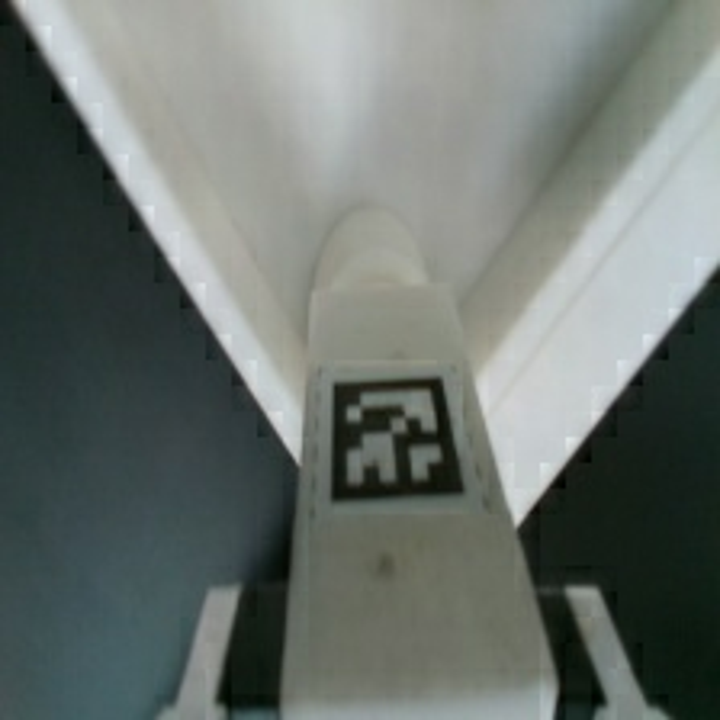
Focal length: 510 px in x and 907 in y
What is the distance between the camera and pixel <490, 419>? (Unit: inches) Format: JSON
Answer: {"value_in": 5.2}
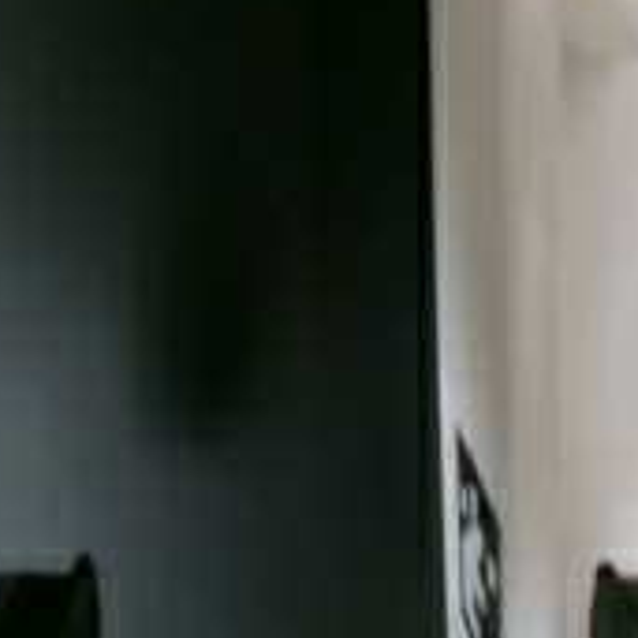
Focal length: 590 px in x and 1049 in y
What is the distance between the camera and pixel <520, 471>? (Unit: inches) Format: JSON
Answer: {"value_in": 3.0}
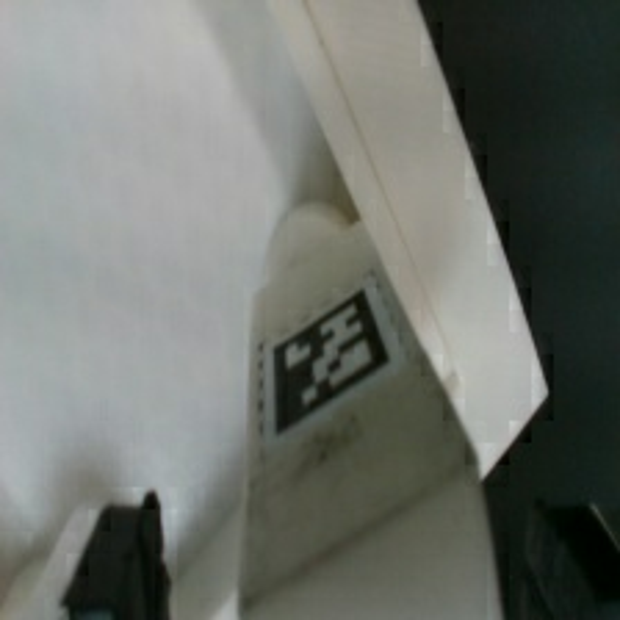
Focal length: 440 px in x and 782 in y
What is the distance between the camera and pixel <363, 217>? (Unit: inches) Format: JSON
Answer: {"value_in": 4.3}
